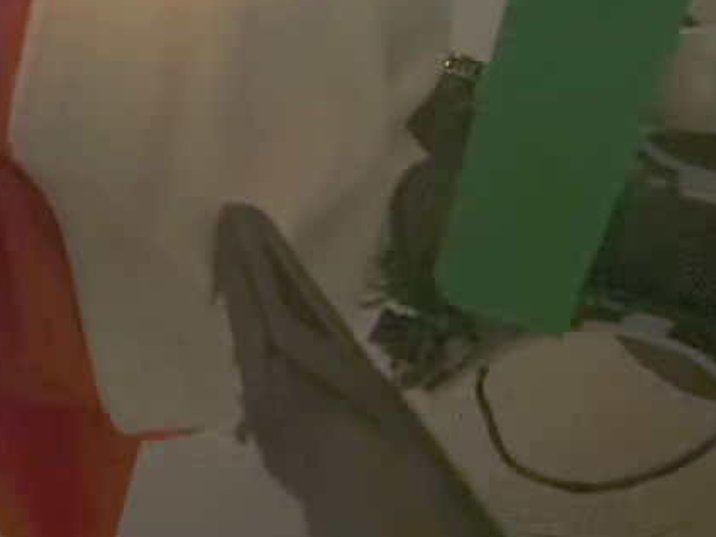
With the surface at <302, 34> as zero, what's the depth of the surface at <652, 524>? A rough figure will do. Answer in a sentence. Behind the surface at <302, 34>, at a greater camera distance, sits the surface at <652, 524>, by 12 inches.
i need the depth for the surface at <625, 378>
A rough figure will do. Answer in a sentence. The surface at <625, 378> is at a depth of 19 inches.
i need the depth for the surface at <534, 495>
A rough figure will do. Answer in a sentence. Looking through the camera, the surface at <534, 495> is about 17 inches away.
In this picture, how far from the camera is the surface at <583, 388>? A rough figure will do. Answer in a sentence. The surface at <583, 388> has a depth from the camera of 19 inches.
